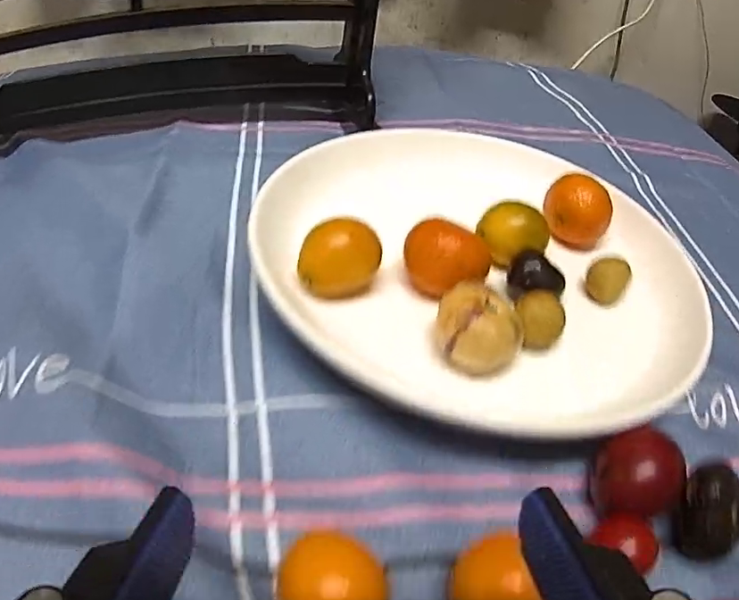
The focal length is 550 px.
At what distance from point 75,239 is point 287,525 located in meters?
0.217

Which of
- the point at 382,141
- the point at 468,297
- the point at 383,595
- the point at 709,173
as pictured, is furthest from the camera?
the point at 709,173

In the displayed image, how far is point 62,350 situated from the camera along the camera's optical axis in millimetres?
223

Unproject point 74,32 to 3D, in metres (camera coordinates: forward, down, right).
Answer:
(0.335, -0.207, -0.218)

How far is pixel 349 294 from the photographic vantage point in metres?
0.276

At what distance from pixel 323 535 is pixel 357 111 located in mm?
330

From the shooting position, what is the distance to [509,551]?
0.521ft

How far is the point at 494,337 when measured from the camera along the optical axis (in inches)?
9.07

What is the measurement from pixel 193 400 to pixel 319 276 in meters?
0.082

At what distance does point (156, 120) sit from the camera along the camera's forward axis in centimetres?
42.0

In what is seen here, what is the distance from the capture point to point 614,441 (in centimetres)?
19.9

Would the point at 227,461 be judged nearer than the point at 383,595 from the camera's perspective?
No

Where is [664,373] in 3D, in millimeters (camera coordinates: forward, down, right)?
(242, 34, 146)

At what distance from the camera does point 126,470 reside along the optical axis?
0.180 metres

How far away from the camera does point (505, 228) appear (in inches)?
11.48

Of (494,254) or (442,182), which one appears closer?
(494,254)

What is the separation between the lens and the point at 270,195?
29.3 centimetres

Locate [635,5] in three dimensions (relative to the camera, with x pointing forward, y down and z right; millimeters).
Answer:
(989, -665, 589)

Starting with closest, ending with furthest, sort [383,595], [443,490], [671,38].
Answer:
[383,595] < [443,490] < [671,38]

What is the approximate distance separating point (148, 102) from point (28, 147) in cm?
11.1

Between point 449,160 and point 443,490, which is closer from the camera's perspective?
point 443,490

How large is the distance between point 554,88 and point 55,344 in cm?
52.8

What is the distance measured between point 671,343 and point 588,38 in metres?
1.032
